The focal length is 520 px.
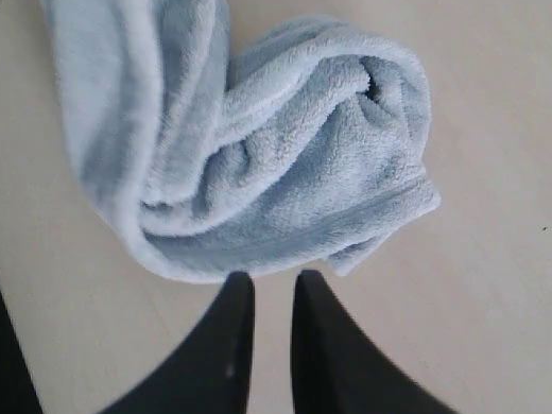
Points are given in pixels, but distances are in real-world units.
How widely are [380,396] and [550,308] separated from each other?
1.114ft

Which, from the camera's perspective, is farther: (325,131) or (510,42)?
(510,42)

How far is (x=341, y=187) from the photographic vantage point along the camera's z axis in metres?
0.32

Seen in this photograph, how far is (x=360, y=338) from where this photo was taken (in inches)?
3.55

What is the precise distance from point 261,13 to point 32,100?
0.19m

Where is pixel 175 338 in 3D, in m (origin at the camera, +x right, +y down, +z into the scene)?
(-0.065, 0.084, 0.348)

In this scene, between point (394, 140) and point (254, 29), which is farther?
point (254, 29)

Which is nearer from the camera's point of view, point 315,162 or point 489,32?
point 315,162

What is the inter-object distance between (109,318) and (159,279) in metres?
0.04

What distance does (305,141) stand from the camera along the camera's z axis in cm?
30.4

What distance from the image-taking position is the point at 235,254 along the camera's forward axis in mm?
319

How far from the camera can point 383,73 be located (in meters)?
0.32

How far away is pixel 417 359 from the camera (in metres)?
0.35

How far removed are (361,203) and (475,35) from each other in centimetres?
19.6

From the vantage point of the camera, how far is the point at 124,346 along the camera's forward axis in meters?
0.35

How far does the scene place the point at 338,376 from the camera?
0.08m

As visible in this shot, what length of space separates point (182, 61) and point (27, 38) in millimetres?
188

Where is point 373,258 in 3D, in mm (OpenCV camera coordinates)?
(67, 35, 366)

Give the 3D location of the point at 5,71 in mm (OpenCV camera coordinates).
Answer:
(-203, -102, 392)

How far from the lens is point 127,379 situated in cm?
34.2

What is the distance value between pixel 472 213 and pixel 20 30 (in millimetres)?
367
